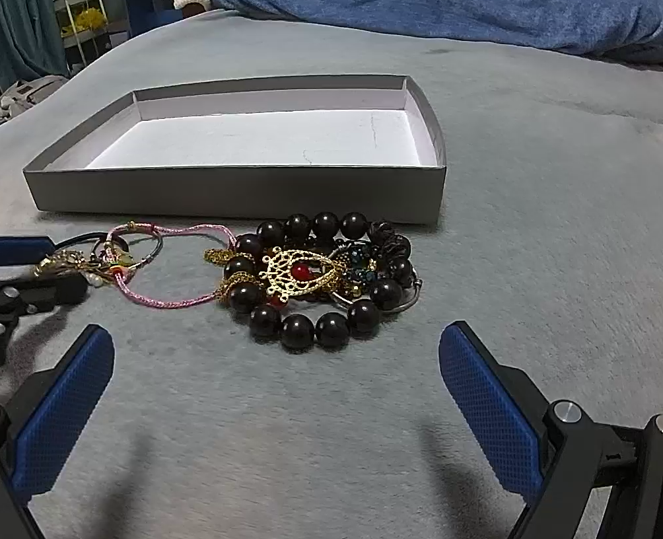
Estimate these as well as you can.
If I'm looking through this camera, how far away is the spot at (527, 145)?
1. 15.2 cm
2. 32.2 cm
2.
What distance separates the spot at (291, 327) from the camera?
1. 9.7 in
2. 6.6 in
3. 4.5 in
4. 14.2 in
2.
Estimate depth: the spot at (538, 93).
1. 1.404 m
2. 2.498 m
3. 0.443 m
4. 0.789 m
3.
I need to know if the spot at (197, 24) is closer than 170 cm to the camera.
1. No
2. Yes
2.
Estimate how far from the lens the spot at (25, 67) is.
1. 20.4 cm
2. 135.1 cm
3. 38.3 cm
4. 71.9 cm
2.
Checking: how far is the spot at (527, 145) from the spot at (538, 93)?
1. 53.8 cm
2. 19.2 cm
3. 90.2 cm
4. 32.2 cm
2.
